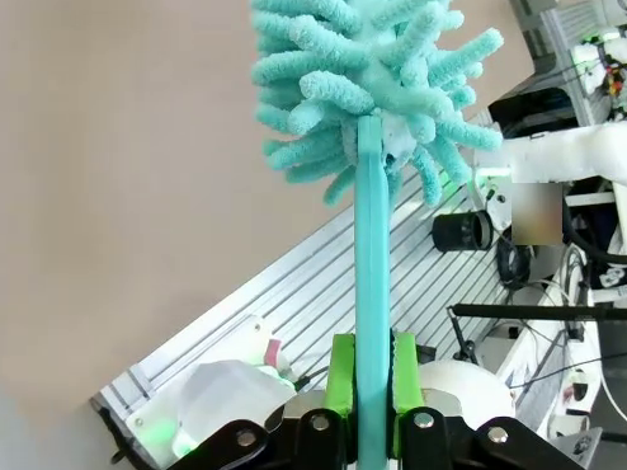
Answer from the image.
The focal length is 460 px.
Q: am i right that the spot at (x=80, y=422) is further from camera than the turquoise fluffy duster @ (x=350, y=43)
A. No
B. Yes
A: B.
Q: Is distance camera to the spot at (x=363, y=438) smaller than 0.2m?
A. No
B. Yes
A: B.
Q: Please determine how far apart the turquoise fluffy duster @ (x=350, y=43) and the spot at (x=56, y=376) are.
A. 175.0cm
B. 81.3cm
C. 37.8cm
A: C.
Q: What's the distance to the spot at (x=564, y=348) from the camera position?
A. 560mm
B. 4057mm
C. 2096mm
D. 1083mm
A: D.
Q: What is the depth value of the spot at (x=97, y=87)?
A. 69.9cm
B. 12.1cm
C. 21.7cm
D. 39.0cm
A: D.
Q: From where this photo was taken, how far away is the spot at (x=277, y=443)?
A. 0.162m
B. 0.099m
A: B.
